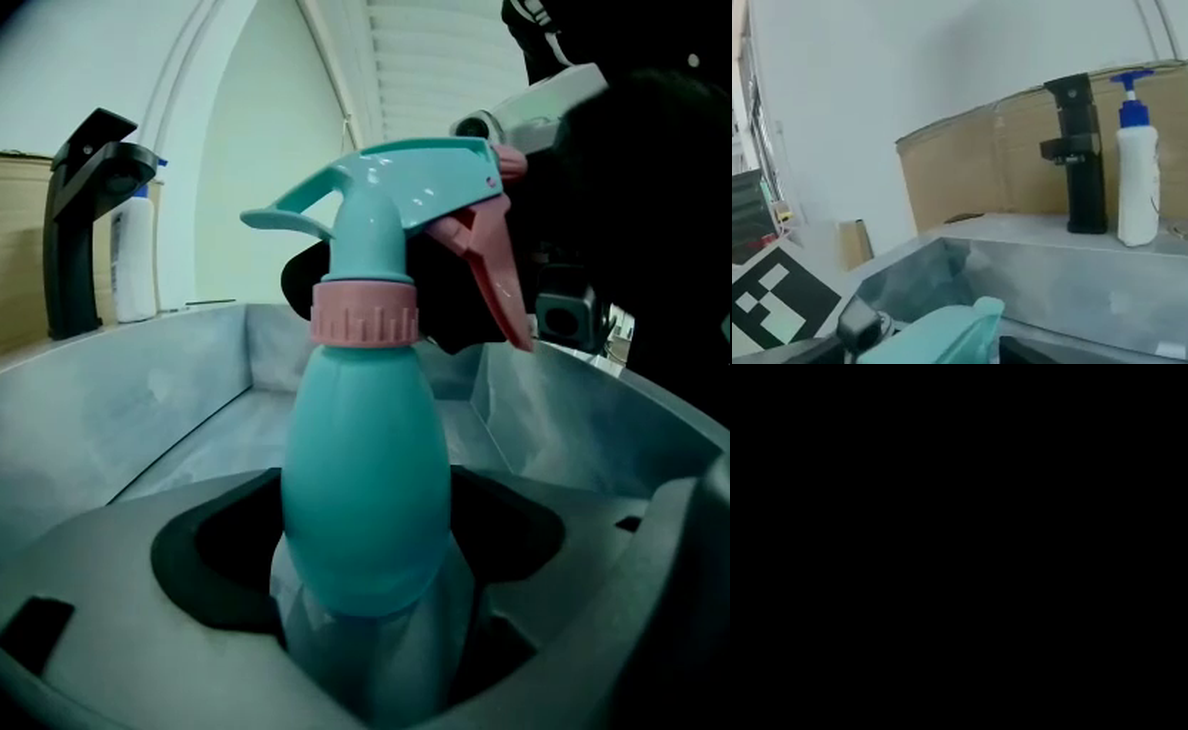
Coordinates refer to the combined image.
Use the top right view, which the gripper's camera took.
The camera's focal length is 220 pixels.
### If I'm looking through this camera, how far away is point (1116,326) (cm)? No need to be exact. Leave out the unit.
21

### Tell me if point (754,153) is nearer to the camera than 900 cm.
Yes

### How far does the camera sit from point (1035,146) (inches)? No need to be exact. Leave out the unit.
15

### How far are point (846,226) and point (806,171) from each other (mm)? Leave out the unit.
573

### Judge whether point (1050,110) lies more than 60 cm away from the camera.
No

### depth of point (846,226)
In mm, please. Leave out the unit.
895

